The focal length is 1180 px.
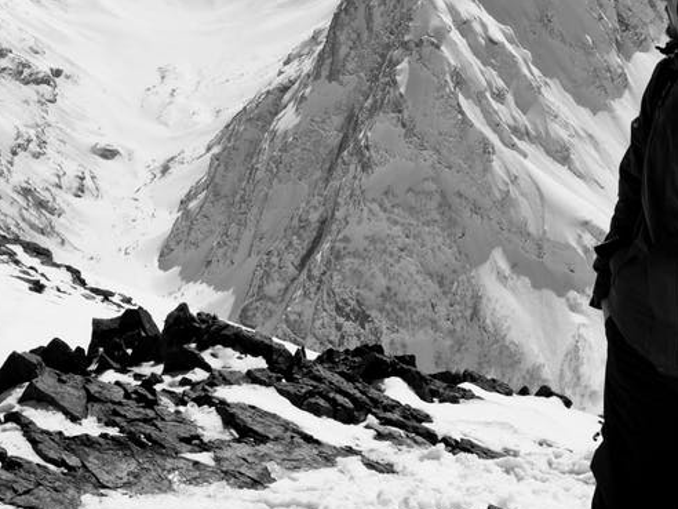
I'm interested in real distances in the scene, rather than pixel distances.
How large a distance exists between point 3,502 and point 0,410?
3.03 meters

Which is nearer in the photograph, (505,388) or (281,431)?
(281,431)

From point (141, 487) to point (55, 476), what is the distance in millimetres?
774

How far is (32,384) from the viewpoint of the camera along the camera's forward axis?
40.3 feet

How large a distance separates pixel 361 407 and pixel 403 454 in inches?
74.3

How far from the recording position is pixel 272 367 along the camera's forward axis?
51.9 ft

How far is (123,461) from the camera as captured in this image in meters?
11.1

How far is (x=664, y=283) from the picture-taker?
17.8 feet

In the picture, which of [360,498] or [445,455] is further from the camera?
[445,455]

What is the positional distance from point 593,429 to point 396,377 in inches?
114

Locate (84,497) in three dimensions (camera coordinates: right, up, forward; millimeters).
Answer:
(-2125, -2028, 9970)

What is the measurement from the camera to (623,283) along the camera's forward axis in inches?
224

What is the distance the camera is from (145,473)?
35.8 ft

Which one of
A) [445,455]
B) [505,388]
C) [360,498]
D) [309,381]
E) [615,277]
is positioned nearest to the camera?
[615,277]

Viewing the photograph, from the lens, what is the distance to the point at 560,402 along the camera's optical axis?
19.9 meters

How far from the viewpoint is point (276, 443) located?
40.8 ft

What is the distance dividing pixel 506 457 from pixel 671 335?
8177 millimetres

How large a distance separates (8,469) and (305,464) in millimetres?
3146

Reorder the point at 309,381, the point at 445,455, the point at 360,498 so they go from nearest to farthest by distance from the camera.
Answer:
the point at 360,498
the point at 445,455
the point at 309,381

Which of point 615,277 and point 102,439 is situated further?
point 102,439

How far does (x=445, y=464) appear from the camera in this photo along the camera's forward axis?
12.6 m

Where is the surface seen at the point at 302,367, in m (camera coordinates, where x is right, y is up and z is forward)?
(-0.49, -1.52, 15.94)

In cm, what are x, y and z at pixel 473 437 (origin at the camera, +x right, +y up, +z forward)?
(167, -228, 1476)
